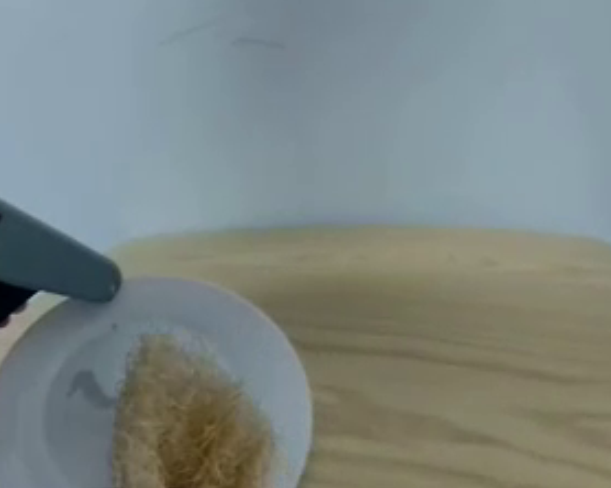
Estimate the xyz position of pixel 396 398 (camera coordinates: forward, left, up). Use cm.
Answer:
(15.9, -4.8, -7.1)

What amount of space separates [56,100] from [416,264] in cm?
51.0

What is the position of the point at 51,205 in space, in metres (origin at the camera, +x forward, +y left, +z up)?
(0.486, 0.435, 0.094)

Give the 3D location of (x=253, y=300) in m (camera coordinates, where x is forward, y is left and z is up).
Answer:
(0.259, 0.038, -0.043)

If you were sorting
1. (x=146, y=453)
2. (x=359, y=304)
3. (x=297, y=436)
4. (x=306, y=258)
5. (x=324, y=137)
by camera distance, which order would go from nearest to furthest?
1. (x=146, y=453)
2. (x=297, y=436)
3. (x=359, y=304)
4. (x=306, y=258)
5. (x=324, y=137)

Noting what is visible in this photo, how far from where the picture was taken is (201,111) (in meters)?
0.382

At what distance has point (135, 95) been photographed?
385mm

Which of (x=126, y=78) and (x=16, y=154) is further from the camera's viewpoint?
(x=16, y=154)

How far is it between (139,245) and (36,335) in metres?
0.323

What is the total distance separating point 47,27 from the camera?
354 millimetres

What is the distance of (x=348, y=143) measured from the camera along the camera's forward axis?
14.29 inches

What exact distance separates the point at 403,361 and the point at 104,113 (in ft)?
1.492

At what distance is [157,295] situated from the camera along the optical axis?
0.544ft

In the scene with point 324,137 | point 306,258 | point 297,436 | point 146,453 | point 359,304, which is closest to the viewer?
point 146,453

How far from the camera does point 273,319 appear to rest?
23.1 centimetres

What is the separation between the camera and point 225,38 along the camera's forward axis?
1.138ft

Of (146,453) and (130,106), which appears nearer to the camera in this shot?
(146,453)

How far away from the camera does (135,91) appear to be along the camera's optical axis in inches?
15.06

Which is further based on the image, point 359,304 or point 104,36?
point 104,36

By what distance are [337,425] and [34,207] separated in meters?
0.649

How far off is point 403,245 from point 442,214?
68 millimetres

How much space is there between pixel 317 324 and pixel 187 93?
0.309 metres

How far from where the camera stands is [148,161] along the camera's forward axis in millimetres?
419
